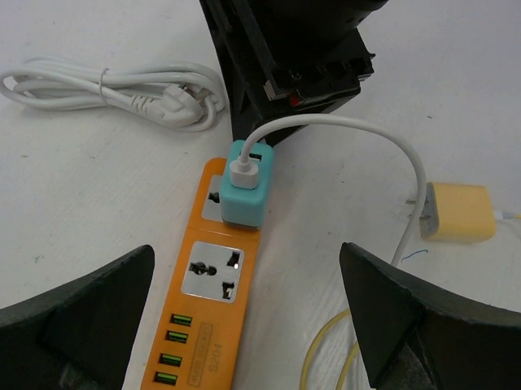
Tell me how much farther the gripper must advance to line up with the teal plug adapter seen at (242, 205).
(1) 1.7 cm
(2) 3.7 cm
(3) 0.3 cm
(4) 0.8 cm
(2) 3.7 cm
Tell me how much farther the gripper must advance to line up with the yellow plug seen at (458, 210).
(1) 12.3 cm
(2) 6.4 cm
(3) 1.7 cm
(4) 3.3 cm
(2) 6.4 cm
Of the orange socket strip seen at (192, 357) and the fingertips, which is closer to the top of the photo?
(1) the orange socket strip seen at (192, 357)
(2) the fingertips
(2) the fingertips
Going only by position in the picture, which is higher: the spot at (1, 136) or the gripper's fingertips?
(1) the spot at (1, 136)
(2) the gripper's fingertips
(1) the spot at (1, 136)
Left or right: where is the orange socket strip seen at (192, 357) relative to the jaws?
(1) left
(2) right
(1) left
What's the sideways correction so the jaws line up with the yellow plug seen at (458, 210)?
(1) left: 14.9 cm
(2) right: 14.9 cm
(2) right: 14.9 cm
